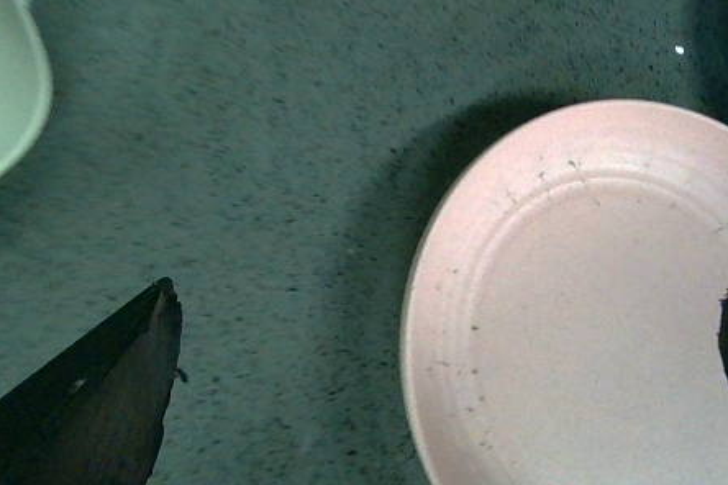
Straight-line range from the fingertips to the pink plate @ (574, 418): 0.22 meters.
